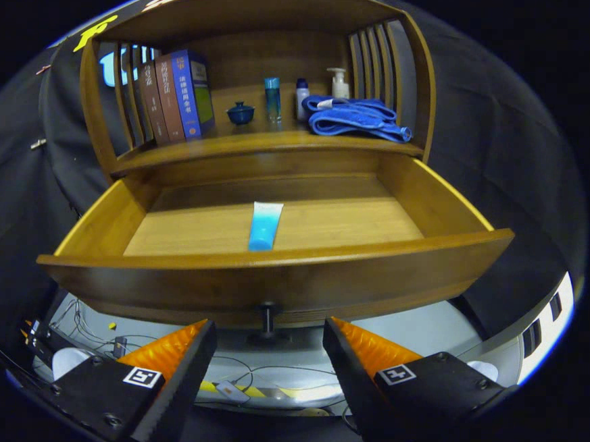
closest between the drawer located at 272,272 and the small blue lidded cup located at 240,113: The drawer.
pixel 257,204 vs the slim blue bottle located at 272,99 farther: The slim blue bottle located at 272,99.
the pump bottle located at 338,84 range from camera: 17.9 in.
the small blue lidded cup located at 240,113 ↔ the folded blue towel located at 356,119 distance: 11.4 in.
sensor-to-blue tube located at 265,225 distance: 12.5 in.
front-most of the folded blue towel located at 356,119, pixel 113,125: The folded blue towel located at 356,119.
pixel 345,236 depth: 12.3 in.
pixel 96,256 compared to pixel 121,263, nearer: Pixel 121,263.
